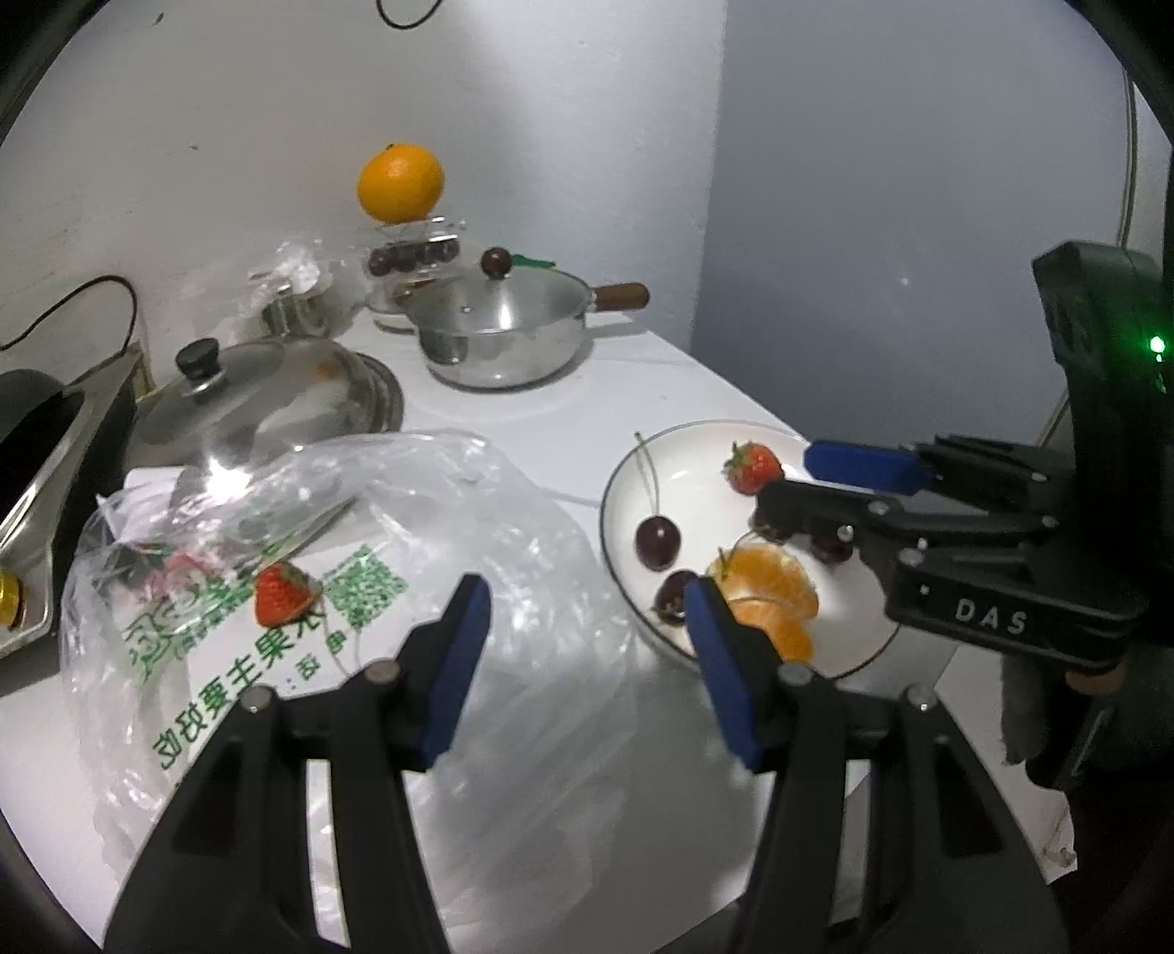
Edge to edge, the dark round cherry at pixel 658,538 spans 2.4 centimeters.
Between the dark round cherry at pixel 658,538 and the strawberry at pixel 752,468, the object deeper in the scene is the strawberry.
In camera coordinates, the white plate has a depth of 20.2 centimeters.
